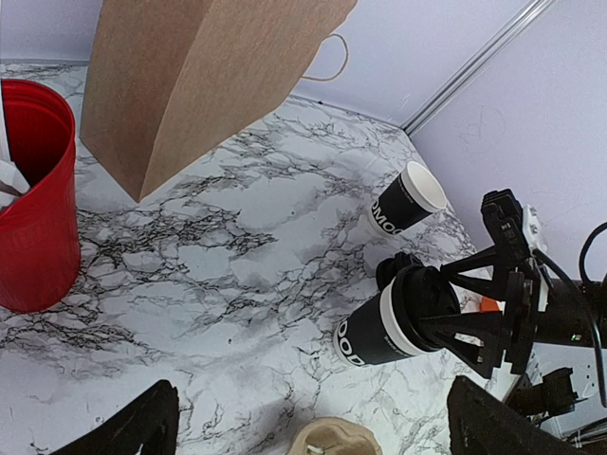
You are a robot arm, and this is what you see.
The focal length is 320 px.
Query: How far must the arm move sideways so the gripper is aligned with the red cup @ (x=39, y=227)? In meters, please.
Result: Left by 0.152 m
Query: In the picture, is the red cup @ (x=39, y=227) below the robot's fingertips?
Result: No
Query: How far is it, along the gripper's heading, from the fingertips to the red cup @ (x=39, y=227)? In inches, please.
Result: Approx. 2.4 in
